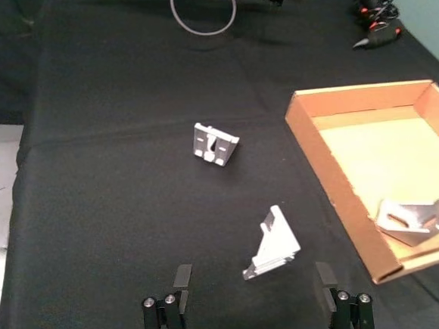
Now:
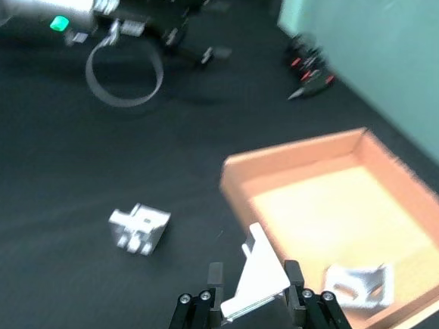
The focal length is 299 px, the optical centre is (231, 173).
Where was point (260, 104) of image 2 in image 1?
[325, 49]
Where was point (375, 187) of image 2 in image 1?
[434, 138]
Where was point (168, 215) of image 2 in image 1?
[237, 138]
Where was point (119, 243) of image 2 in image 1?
[197, 153]
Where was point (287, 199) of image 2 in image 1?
[347, 137]
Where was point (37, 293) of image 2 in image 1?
[131, 183]
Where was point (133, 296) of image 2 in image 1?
[209, 197]
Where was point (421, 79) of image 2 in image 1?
out of view
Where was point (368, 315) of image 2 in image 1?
[419, 241]
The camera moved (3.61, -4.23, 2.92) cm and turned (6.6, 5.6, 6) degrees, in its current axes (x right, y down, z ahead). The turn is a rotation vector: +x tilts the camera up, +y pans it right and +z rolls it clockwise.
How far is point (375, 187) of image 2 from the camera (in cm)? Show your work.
In image 1: (434, 138)
Lens distortion: small
Corrected for the turn = (434, 138) rotated by (-6.6, -5.6, -6) degrees = (389, 155)
Disparity in y = 155 − 187 = -32 px
Pixels from centre = 155 − 173 = -18 px
Depth = (focal length × move down − pixels from centre × move ahead) / disparity = (299 × (-4.23) − (-18) × 2.92) / (-32) = (-1264.77 − (-52.56)) / (-32) = -1212.21 / (-32) = 37.9 cm
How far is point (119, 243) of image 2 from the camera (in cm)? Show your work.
In image 1: (197, 153)
Lens distortion: small
Corrected for the turn = (197, 153) rotated by (-6.6, -5.6, -6) degrees = (167, 193)
Disparity in y = 193 − 243 = -50 px
Pixels from centre = 193 − 173 = 20 px
Depth = (focal length × move down − pixels from centre × move ahead) / disparity = (299 × (-4.23) − 20 × 2.92) / (-50) = (-1264.77 − 58.4) / (-50) = -1323.17 / (-50) = 26.5 cm
